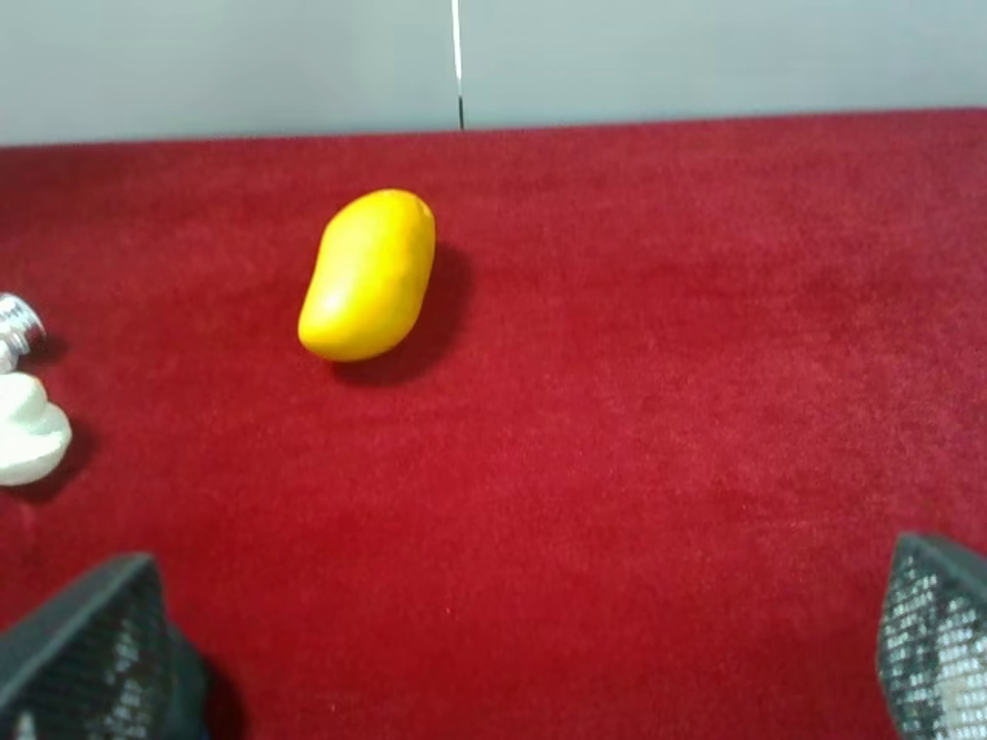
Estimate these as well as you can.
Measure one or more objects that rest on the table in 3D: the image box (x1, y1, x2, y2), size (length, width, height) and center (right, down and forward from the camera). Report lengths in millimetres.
- yellow mango: [298, 190, 435, 361]; [104, 57, 57]; [-66, -46, 515] mm

